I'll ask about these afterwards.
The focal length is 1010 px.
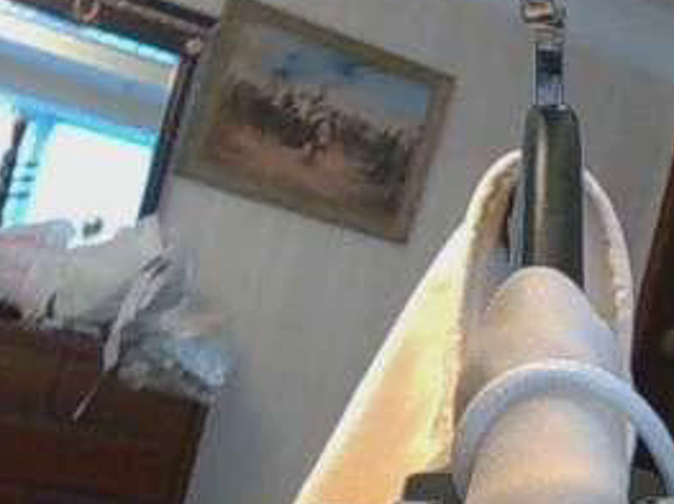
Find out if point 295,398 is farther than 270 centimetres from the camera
Yes.

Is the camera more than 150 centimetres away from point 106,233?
Yes.

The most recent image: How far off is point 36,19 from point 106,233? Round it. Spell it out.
Sixty-six centimetres.

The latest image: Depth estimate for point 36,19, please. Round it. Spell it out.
Three hundred twelve centimetres.

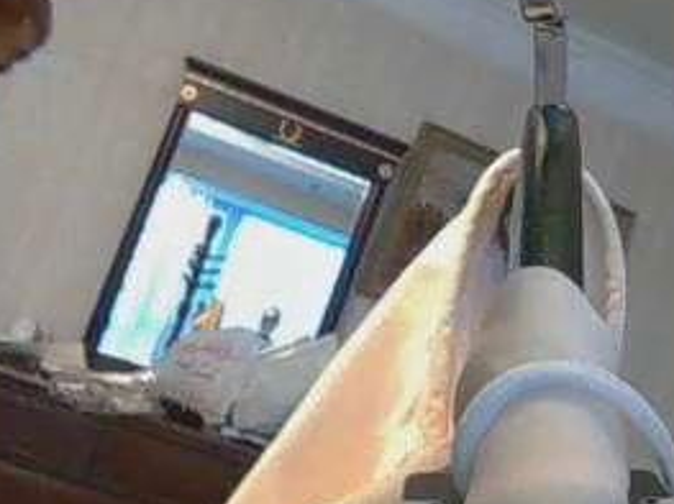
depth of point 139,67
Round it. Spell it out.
Three hundred twenty-six centimetres.

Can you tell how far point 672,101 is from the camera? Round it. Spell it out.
Three hundred forty-nine centimetres.

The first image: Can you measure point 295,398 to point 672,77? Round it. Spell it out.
One hundred eighty-nine centimetres.

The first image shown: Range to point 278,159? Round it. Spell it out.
Three hundred thirty-eight centimetres.

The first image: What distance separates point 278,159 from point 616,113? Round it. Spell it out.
One hundred thirty-two centimetres.

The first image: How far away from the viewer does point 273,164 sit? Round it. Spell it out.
Three hundred thirty-seven centimetres.

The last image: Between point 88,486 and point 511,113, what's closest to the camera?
Point 88,486.

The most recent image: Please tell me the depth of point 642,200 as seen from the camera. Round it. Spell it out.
Three hundred forty-six centimetres.

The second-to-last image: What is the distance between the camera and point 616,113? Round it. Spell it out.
Three hundred seventy-five centimetres.

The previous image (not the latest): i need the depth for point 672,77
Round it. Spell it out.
Three hundred eighty-one centimetres.

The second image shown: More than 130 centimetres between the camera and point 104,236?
Yes.

